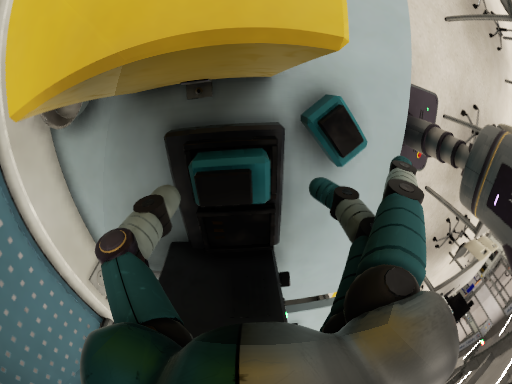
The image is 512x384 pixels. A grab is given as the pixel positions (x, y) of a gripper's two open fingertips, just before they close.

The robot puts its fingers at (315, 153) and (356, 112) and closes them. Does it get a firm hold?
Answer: Yes

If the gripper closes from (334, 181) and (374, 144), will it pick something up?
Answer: No

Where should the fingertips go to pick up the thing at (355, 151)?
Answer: [[313, 148], [355, 113]]

